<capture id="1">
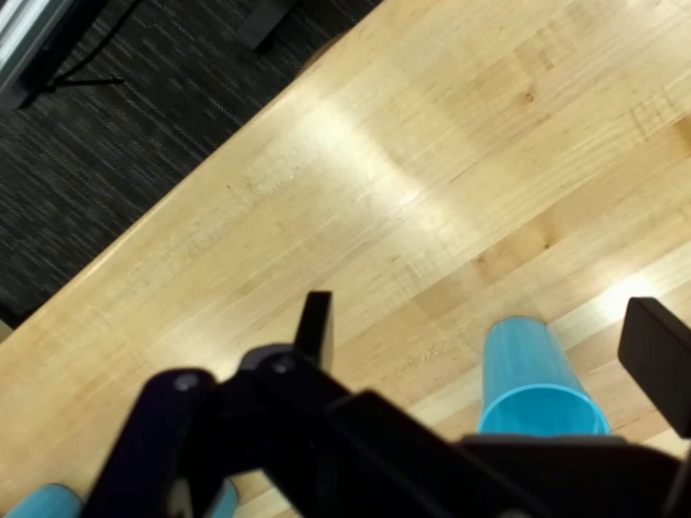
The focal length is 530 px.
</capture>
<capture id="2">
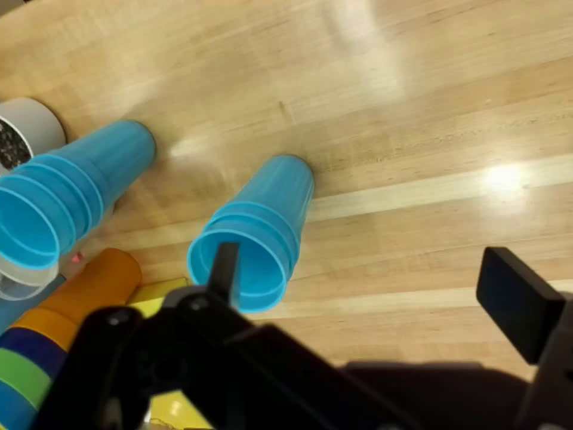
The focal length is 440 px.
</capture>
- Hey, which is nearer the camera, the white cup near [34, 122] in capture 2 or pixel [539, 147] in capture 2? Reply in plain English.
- Looks like pixel [539, 147] in capture 2.
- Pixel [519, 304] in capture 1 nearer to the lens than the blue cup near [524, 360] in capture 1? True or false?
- False.
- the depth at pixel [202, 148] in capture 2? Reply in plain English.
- Pixel [202, 148] in capture 2 sits about 0.449 metres away.
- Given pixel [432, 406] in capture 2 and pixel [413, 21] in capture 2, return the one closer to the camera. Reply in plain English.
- Pixel [432, 406] in capture 2, I think.
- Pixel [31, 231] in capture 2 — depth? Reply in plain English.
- That's 0.373 metres.
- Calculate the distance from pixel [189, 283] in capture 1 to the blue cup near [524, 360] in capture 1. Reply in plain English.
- About 0.276 metres, straight-line.
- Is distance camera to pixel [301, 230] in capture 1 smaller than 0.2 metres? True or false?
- False.
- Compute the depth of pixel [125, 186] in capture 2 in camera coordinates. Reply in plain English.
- Roughly 0.419 metres.
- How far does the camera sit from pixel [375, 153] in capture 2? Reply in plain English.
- 0.402 metres from the camera.
